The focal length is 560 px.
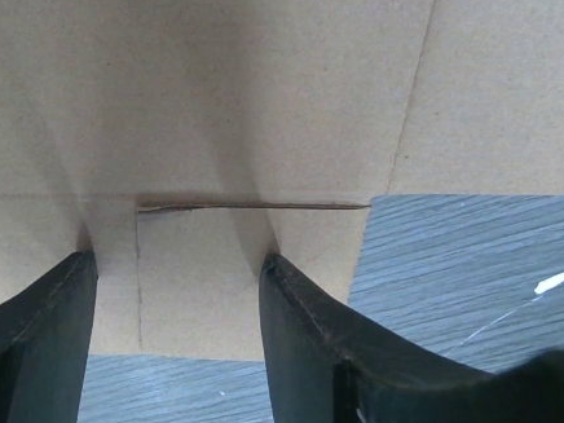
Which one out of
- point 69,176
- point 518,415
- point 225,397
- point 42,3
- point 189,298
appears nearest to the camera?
point 518,415

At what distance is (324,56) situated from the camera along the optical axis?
0.385 ft

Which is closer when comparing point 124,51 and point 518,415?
point 518,415

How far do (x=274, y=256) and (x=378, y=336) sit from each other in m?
0.051

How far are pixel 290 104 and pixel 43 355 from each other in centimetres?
7.1

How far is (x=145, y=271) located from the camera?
144 millimetres

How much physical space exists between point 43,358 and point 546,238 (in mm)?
130

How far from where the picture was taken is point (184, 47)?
0.363 feet

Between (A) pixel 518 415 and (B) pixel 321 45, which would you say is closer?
(A) pixel 518 415

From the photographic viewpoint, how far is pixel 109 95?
0.114 meters

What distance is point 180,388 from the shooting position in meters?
0.178

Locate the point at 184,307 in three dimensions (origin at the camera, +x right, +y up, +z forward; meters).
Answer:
(-0.027, -0.027, 0.154)

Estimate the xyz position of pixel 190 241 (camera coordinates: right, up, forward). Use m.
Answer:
(-0.023, -0.008, 0.141)

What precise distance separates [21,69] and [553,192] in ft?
0.419

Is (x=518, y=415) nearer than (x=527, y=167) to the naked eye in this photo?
Yes

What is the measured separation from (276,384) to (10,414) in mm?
60

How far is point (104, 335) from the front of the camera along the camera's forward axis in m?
0.156

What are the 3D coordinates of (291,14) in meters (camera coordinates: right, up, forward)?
(0.002, 0.039, 0.111)

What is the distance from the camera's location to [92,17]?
0.340 ft

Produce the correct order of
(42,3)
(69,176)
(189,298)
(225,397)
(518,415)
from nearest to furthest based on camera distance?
1. (518,415)
2. (42,3)
3. (69,176)
4. (189,298)
5. (225,397)

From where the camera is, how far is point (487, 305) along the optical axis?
6.81 inches

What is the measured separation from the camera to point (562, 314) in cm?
17.9

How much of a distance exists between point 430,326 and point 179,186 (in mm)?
89
